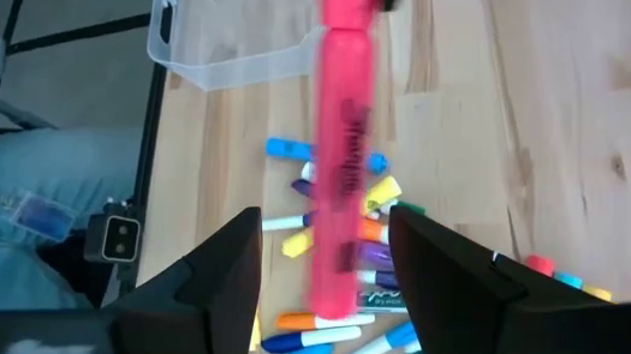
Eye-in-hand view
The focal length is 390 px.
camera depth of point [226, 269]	7 cm
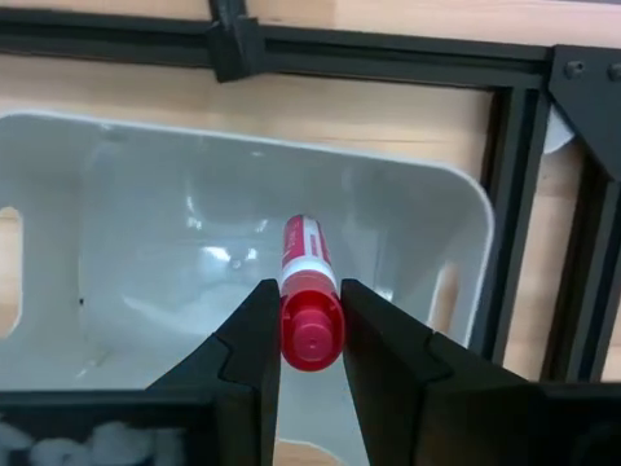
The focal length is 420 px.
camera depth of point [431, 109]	23 cm
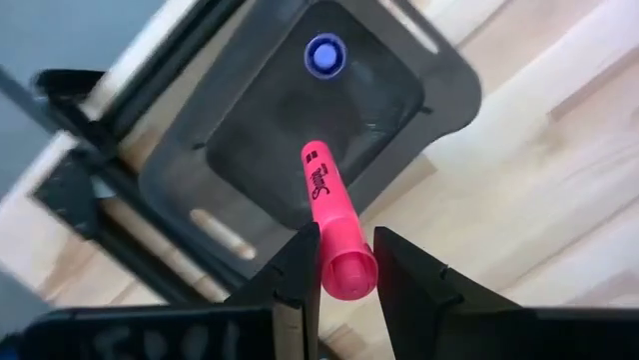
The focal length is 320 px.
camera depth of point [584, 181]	28 cm
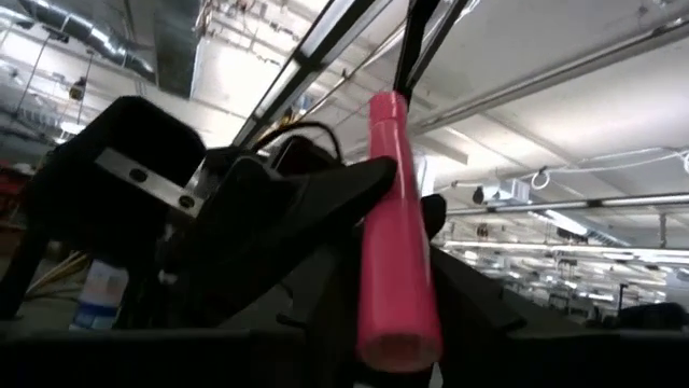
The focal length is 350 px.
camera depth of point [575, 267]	494 cm
